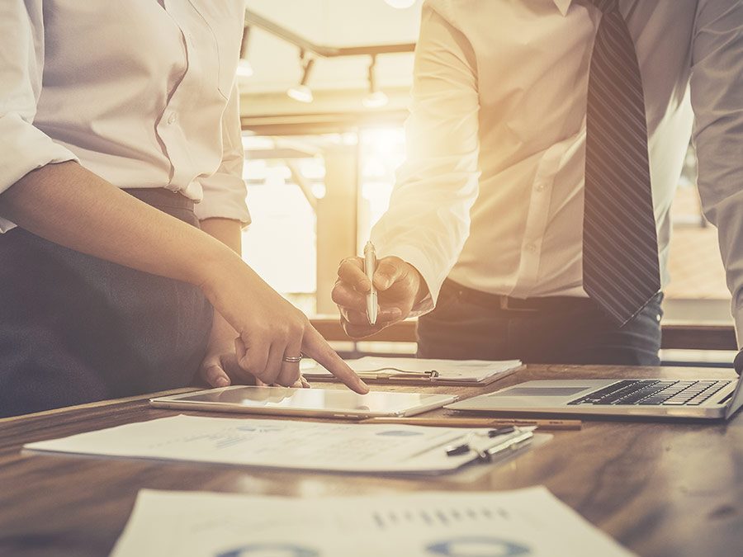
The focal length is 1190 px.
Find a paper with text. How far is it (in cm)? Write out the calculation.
Position in the image: (280, 444)
Edge pixels: (28, 444), (486, 444)
Size in pixels = 486 − 28 = 458 px
Real size ≈ 30.4 cm
Depth = focal length × real size ÷ size in pixels = 1190 × 30.4 ÷ 458 = 79.0 cm
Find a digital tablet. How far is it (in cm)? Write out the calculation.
Position in the image: (305, 403)
Edge pixels: (149, 400), (454, 400)
Size in pixels = 454 − 149 = 305 px
Real size ≈ 24.5 cm
Depth = focal length × real size ÷ size in pixels = 1190 × 24.5 ÷ 305 = 95.6 cm
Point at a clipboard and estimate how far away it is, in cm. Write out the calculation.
Position in the image: (418, 371)
Edge pixels: (301, 370), (519, 368)
Size in pixels = √((519 − 301)² + (370 − 368)²) = 218 px
Real size ≈ 22.4 cm
Depth = focal length × real size ÷ size in pixels = 1190 × 22.4 ÷ 218 = 122.3 cm
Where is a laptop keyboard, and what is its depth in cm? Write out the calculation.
Position in the image: (652, 394)
Edge pixels: (568, 403), (730, 382)
Size in pixels = √((730 − 568)² + (403 − 382)²) = 163 px
Real size ≈ 13.5 cm
Depth = focal length × real size ÷ size in pixels = 1190 × 13.5 ÷ 163 = 98.6 cm
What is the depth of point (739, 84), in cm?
126.7
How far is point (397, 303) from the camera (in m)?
1.307
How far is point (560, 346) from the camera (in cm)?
142.4
